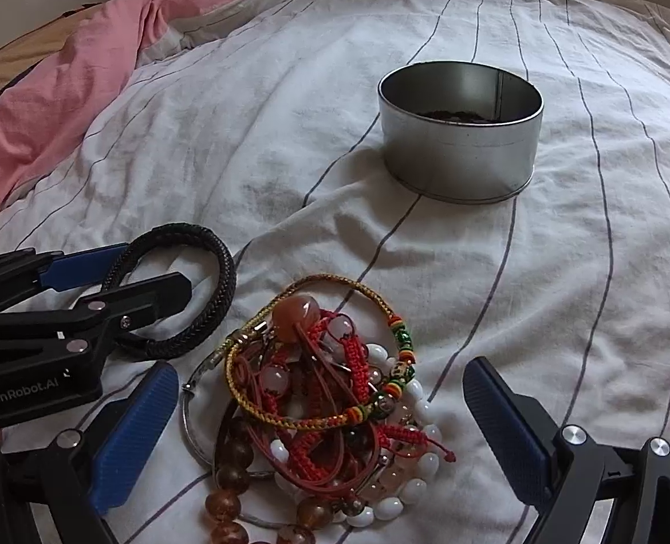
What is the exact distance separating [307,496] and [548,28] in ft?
1.958

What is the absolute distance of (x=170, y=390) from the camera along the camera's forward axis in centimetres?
10.0

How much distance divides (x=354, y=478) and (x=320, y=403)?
27mm

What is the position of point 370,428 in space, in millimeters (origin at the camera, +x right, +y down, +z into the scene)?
(12, 49, 104)

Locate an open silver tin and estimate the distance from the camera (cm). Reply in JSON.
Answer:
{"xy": [460, 151], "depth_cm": 15.8}

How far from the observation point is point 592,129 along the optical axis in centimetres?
19.4

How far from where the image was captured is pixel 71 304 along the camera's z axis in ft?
0.528

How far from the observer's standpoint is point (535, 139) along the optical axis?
0.161 metres

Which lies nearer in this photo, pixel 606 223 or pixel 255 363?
pixel 255 363

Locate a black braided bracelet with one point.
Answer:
[216,295]

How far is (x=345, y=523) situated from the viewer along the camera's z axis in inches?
3.89

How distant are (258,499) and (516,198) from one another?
18.6 cm

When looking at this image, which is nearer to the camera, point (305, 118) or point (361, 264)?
point (361, 264)

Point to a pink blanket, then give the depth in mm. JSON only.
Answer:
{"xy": [61, 83], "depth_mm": 251}

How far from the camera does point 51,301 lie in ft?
0.540

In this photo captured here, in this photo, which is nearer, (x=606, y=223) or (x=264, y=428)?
(x=264, y=428)

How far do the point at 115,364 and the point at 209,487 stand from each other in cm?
7.1

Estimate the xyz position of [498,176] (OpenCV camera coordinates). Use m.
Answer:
(0.086, -0.050, 0.166)

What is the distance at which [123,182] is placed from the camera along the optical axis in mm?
226

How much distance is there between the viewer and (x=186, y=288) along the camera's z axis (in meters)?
0.144
